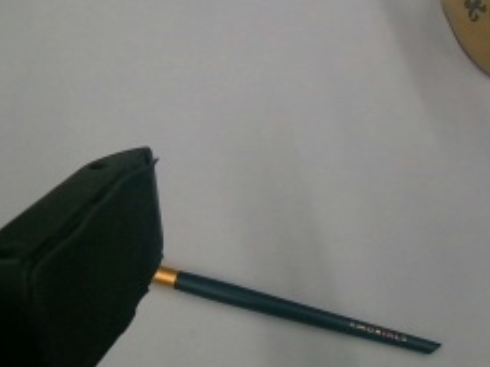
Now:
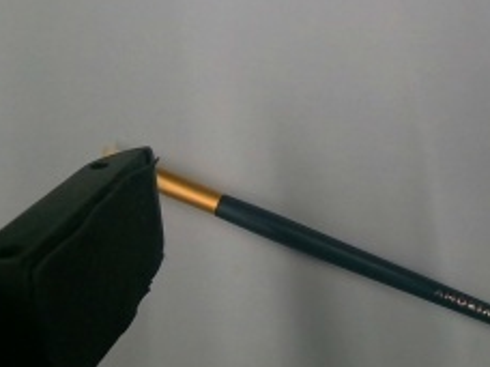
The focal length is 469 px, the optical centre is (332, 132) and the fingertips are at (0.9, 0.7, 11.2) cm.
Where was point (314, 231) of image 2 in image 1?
[255, 291]
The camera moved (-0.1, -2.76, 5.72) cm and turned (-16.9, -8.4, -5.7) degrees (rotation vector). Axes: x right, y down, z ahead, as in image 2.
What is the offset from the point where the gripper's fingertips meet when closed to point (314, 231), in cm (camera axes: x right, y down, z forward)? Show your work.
Same point in image 1: (255, 291)
Lens distortion: small
Without the rotation = (255, 291) rotated by (16.9, 8.4, 5.7) degrees = (319, 141)
Disparity in y = 141 - 231 = -90 px
Pixels from centre = 141 - 132 = 9 px
Depth = (focal length * move down - pixels from centre * move ahead) / disparity = (469 * (-2.76) - 9 * 5.72) / (-90) = (-1294.44 - 51.48) / (-90) = -1345.92 / (-90) = 15.0 cm
Right of the camera = (x - centre x) * depth / focal length = (314 - 332) * 15.0 / 469 = -0.6 cm
Down from the camera = (y - centre y) * depth / focal length = (231 - 132) * 15.0 / 469 = 3.2 cm
From the fingertips = (right, down, depth) - fingertips = (-0.6, 3.2, 15.0) - (0.9, 0.7, 11.2) = (-1.5, 2.5, 3.8) cm
Would closing now pinch that exact spot? no
